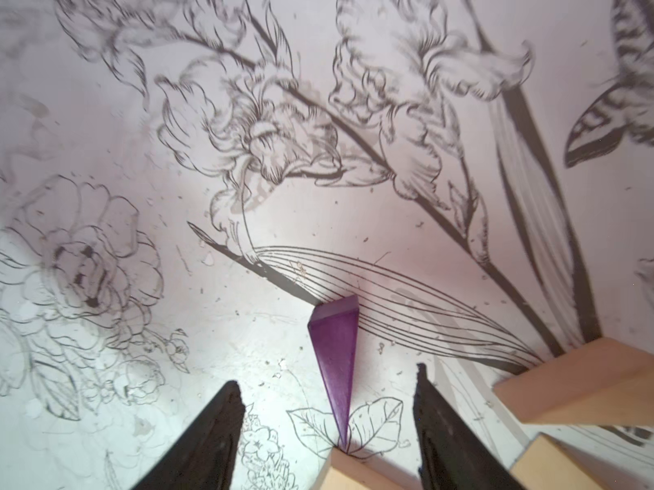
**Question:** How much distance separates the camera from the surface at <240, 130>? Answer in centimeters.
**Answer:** 15.8

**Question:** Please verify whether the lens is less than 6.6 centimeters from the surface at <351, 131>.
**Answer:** no

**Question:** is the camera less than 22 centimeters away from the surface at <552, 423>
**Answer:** yes

